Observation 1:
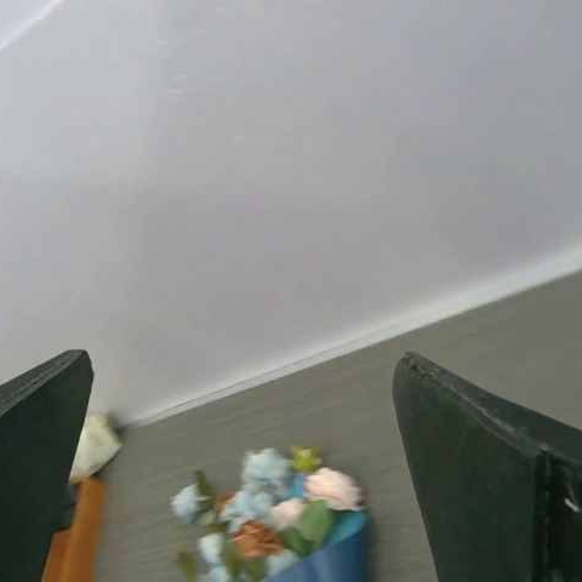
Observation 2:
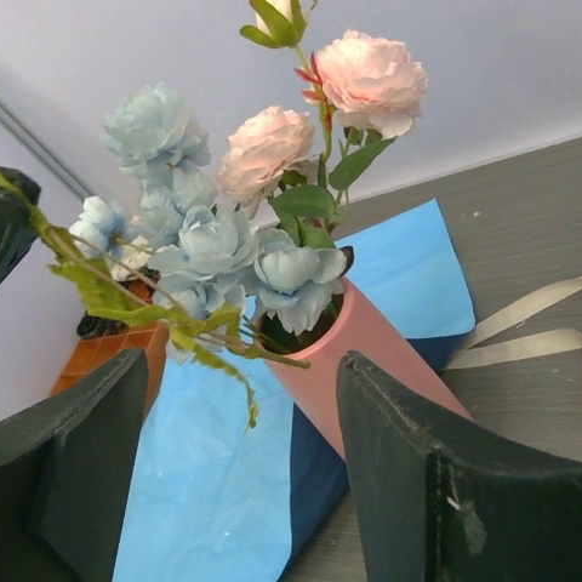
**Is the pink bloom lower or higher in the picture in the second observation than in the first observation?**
higher

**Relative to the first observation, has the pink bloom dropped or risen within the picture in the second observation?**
risen

